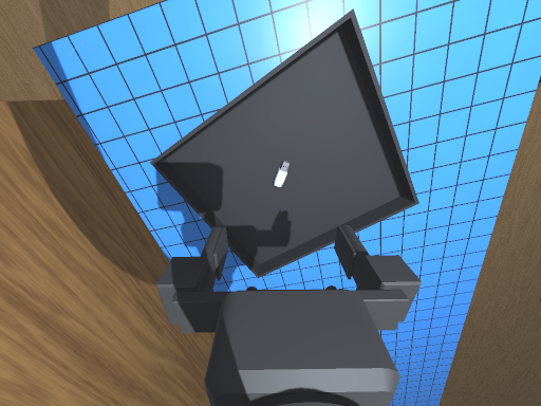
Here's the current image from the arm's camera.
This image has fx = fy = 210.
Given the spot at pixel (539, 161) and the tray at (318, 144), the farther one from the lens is the spot at pixel (539, 161).
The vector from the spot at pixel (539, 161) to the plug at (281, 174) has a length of 1826 mm.
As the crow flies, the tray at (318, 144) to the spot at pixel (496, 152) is 239 mm.
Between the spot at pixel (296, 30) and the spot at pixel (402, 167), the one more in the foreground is the spot at pixel (296, 30).
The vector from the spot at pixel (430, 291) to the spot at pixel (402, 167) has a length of 298 mm.
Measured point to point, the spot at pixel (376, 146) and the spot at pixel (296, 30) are 162 mm apart.
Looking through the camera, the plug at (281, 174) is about 272 mm away.
